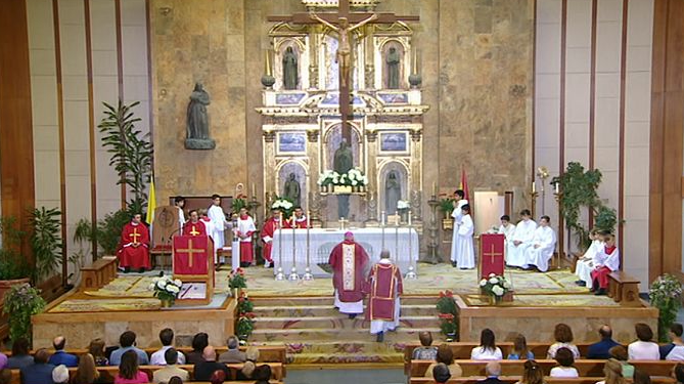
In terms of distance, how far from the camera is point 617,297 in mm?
12107

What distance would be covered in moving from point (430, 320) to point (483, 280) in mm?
1087

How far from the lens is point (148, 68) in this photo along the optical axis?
1670 cm

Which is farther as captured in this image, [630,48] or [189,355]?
[630,48]

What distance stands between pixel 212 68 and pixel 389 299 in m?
7.47

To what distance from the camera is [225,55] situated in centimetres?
1640

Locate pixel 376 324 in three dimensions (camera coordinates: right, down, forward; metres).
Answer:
(0.55, 2.08, 11.64)

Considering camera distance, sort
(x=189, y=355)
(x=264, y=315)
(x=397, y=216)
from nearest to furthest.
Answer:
(x=189, y=355)
(x=264, y=315)
(x=397, y=216)

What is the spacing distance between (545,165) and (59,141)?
11055 mm

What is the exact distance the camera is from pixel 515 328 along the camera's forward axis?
37.7ft

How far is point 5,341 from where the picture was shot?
13139 millimetres

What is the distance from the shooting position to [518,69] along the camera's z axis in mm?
16364

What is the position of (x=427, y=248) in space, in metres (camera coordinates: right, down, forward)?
(1.93, 1.26, 16.56)

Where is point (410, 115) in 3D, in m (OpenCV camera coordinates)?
(1.52, -1.71, 16.40)

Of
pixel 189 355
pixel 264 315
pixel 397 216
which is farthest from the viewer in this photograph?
pixel 397 216

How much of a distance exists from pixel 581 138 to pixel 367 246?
5980 millimetres

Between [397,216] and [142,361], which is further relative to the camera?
[397,216]

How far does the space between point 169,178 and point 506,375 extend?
400 inches

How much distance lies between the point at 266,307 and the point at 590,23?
9.99m

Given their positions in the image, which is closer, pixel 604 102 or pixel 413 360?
pixel 413 360

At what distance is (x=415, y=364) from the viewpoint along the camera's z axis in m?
8.50

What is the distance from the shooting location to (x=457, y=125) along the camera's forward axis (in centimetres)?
1659

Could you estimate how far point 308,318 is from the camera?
484 inches
